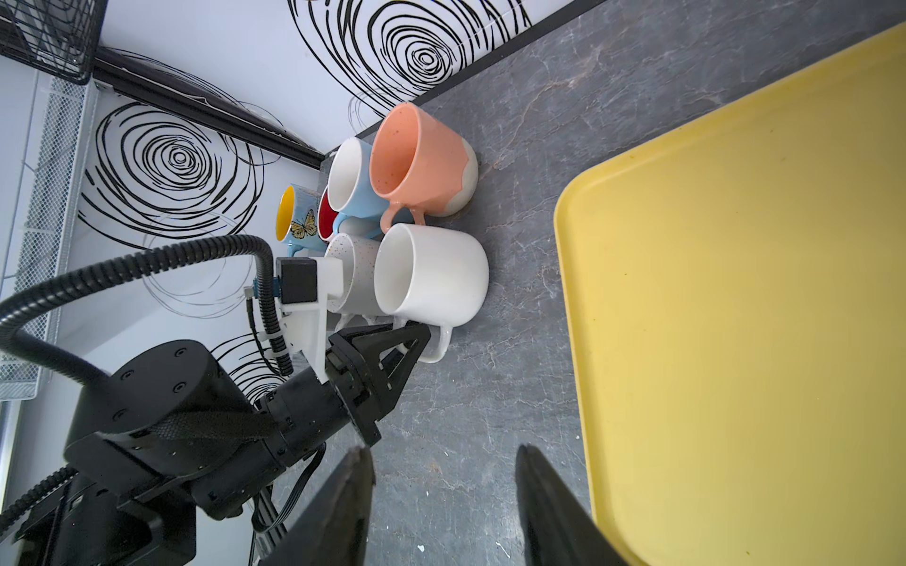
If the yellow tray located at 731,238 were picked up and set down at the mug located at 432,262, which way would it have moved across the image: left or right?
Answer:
Left
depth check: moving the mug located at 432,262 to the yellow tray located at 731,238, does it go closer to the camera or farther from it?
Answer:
Closer
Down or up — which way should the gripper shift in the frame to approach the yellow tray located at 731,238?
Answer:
Up
